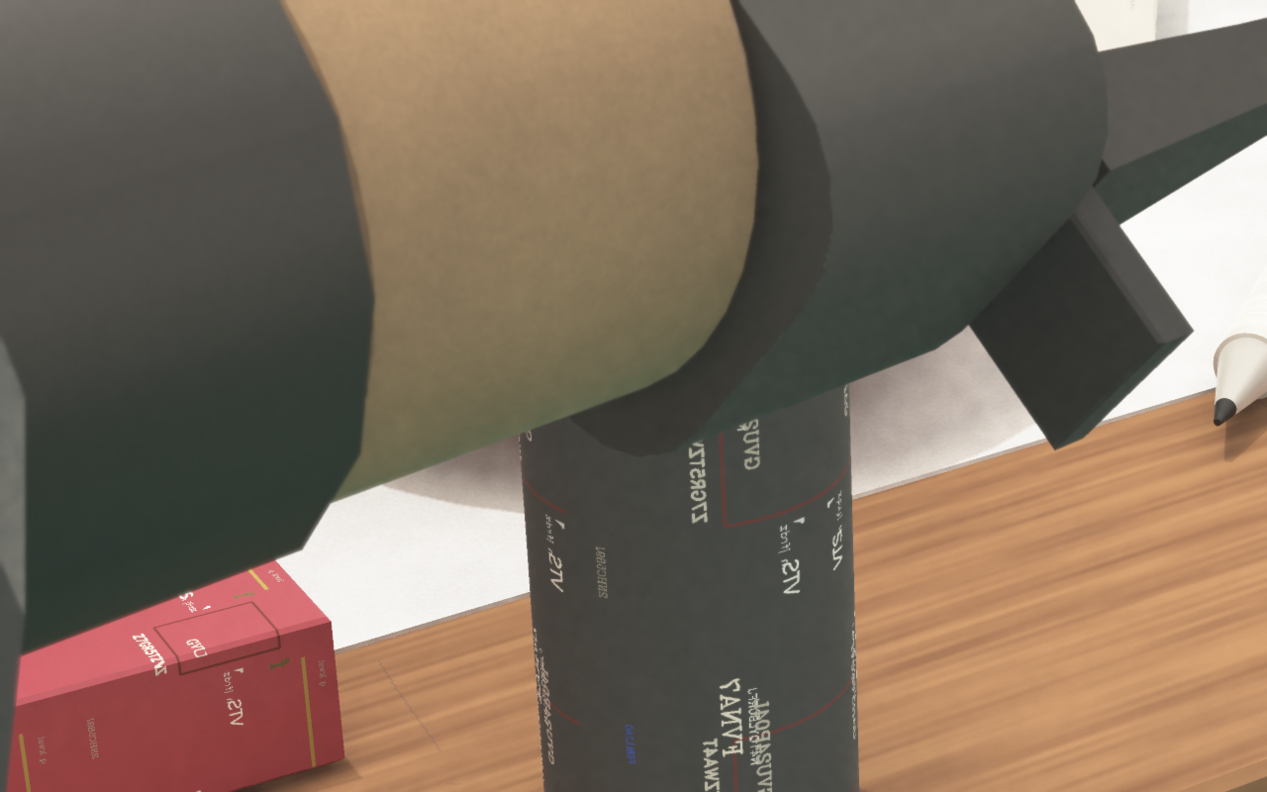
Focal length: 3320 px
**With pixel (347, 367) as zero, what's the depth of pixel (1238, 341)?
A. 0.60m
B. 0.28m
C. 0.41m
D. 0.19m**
C

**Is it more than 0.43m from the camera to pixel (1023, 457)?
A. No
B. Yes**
B

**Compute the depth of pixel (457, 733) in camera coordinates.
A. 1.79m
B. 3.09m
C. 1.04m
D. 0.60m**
D

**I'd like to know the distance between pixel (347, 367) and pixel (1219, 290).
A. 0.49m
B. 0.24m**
A

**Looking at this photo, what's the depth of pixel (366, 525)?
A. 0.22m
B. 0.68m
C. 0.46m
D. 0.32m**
B

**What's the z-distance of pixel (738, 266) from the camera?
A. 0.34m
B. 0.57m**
A

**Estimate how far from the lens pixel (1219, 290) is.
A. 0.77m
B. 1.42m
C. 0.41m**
A

